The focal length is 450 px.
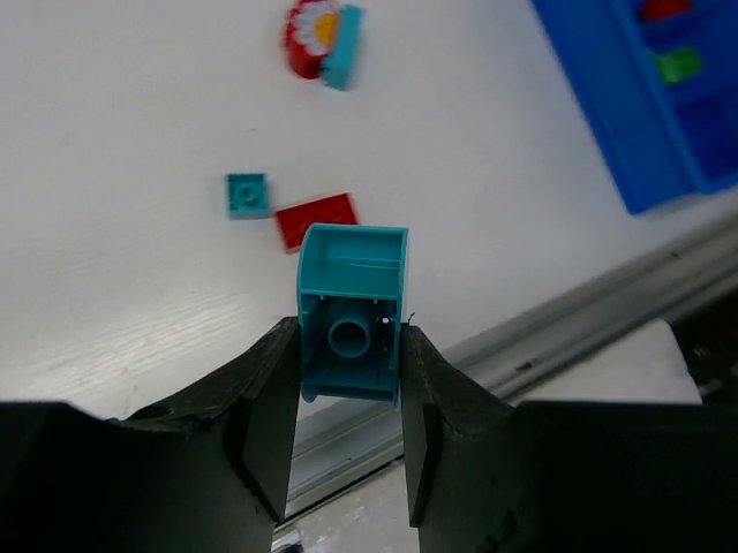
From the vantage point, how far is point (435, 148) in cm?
42.4

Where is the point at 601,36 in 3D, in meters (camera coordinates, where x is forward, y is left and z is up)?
(0.422, -0.219, 0.231)

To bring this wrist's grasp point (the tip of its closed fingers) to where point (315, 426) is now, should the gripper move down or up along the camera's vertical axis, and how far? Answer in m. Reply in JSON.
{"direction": "down", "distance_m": 0.101}

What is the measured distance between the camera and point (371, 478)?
370 millimetres

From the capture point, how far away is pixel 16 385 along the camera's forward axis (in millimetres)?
314

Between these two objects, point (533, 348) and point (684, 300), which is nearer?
point (533, 348)

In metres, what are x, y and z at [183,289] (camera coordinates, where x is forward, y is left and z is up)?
(0.350, 0.144, -0.007)

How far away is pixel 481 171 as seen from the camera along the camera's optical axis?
1.424 feet

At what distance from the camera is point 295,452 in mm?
359

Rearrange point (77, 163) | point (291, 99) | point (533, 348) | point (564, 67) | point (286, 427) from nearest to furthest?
point (286, 427)
point (77, 163)
point (291, 99)
point (533, 348)
point (564, 67)

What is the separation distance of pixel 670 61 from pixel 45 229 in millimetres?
620

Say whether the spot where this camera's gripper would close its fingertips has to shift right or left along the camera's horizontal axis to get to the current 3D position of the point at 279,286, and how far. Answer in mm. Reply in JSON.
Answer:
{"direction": "left", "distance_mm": 67}

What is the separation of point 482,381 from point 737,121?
1.415 ft

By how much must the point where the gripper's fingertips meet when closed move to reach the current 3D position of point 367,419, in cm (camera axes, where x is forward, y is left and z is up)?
(22.8, -0.5, -10.0)

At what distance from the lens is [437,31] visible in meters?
0.443

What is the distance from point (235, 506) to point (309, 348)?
0.237 feet

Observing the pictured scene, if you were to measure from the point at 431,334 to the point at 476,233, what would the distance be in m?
0.105

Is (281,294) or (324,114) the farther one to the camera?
(324,114)

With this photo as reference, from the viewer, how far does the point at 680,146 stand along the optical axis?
1.284 feet

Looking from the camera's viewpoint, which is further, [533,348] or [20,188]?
[533,348]

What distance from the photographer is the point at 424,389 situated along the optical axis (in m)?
0.088

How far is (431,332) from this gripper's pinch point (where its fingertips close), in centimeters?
25.9

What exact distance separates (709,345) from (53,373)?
59.4cm

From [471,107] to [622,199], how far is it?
19.0cm

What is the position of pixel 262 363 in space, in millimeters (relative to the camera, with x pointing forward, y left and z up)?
(102, 24, -19)

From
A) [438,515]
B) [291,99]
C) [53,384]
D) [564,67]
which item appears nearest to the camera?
[438,515]

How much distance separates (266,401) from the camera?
0.093m
